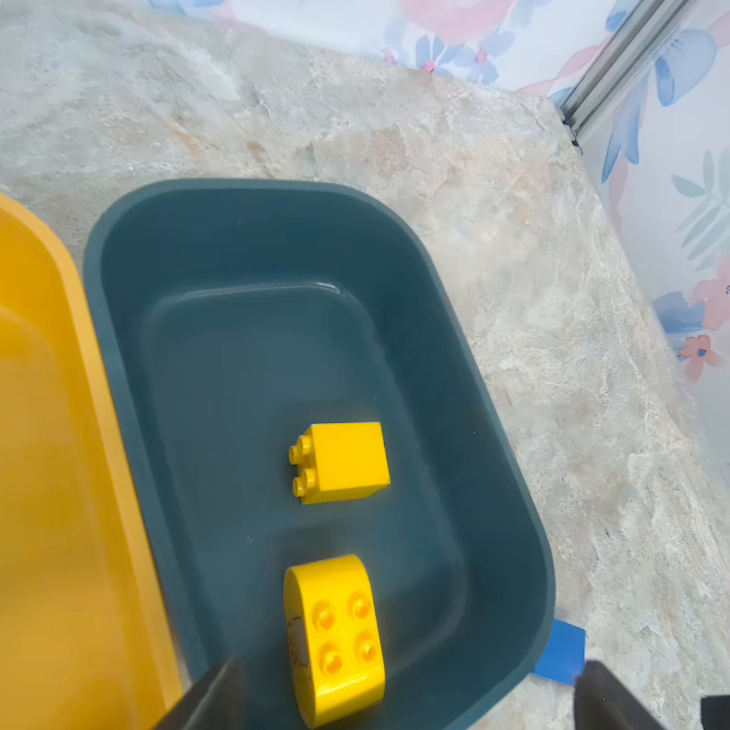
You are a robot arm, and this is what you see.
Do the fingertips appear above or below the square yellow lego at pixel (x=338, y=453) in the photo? Below
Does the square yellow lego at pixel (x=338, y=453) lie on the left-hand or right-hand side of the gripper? Left
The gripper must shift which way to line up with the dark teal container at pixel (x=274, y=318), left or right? Left
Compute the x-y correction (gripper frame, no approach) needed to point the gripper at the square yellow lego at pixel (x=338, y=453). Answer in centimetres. 3.2 cm left, 2.8 cm down
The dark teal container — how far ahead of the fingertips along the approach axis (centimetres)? 20.9 cm
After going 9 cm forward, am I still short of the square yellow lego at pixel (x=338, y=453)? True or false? True
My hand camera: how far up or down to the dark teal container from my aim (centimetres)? 1.6 cm up
